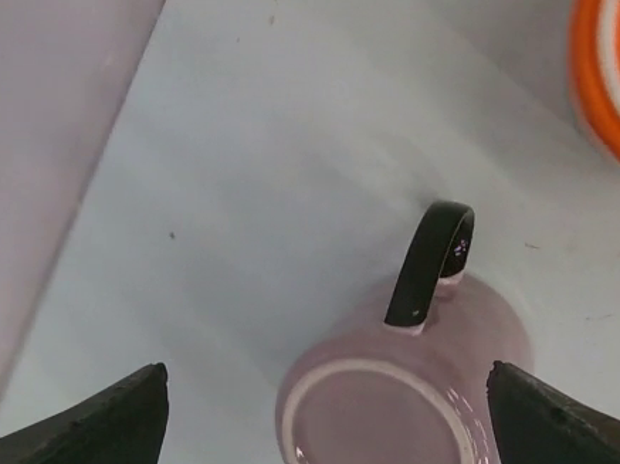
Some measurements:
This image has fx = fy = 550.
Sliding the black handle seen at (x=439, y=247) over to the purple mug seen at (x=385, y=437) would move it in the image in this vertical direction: down.
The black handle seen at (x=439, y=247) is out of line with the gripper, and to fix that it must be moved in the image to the left.
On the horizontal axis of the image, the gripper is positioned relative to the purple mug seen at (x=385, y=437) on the left.
